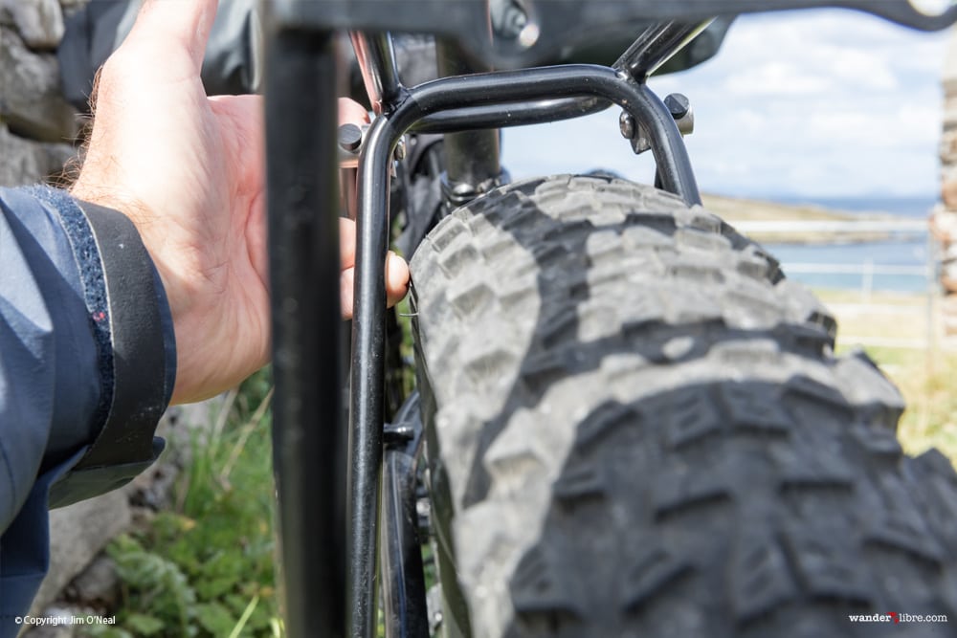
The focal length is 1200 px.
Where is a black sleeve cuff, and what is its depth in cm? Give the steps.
Position in the image: (127, 363)
Opposite edges: (116, 486), (130, 222)
Apparent span = sqrt((130 - 116)^2 + (486 - 222)^2) = 264 px
True span: about 11.0 cm
Distance from the camera = focal length * true span / apparent span = 1200 * 11.0 / 264 = 50.0 cm
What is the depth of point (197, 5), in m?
0.57
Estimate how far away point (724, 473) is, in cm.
43.5
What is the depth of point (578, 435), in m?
0.44
